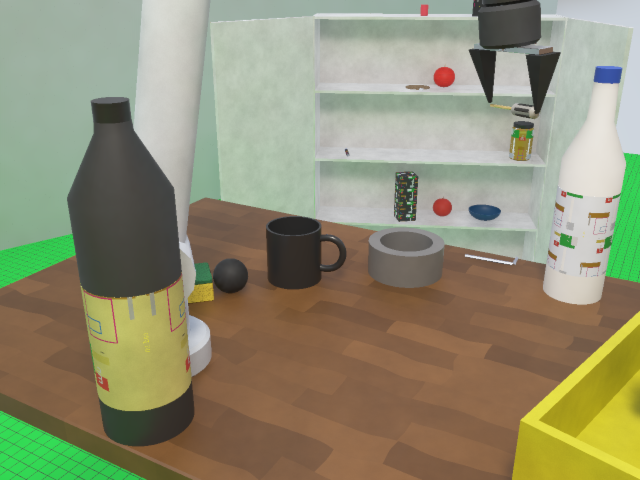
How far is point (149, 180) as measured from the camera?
1.718ft

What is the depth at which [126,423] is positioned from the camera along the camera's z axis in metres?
0.586

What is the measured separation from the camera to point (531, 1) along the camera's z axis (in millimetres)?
661

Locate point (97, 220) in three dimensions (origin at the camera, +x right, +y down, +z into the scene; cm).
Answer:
(-17.7, -1.5, 51.0)

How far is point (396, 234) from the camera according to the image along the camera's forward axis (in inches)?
37.93

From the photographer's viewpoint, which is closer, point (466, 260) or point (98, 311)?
point (98, 311)

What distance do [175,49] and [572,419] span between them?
0.489m

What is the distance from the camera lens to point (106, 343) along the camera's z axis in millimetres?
556

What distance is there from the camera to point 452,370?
27.92 inches

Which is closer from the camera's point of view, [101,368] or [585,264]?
[101,368]

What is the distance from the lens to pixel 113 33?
304.3 cm

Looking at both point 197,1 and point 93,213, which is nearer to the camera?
point 93,213

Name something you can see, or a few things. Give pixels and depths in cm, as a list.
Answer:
- ball (230, 275): 85.4 cm

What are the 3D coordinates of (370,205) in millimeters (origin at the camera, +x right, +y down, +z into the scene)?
(216, -148, 2748)

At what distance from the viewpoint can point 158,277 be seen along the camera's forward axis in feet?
1.785

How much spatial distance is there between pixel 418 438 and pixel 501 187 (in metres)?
2.194

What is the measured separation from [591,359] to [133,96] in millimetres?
2975

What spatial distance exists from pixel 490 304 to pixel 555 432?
36.0 cm
